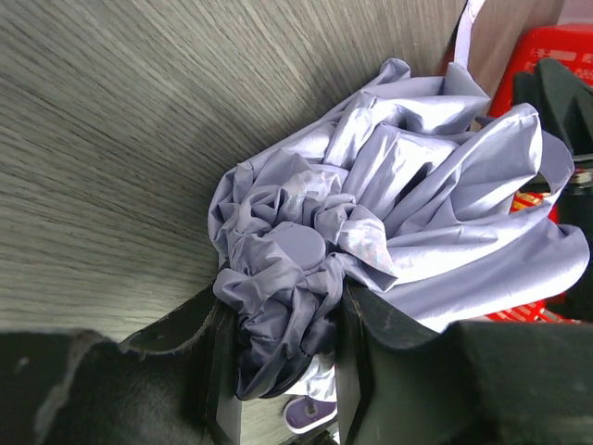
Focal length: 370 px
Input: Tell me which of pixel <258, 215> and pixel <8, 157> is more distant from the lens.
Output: pixel <258, 215>
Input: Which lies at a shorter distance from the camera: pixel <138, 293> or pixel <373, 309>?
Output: pixel <373, 309>
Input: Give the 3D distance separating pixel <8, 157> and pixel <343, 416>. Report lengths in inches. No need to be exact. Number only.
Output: 4
